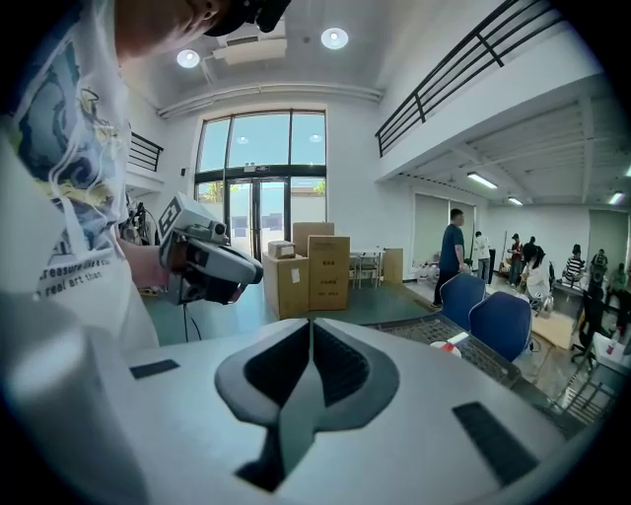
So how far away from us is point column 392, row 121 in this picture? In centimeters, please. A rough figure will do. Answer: 263 cm
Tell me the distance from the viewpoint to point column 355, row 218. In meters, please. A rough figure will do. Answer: 3.64 m
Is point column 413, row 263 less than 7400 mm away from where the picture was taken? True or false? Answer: true
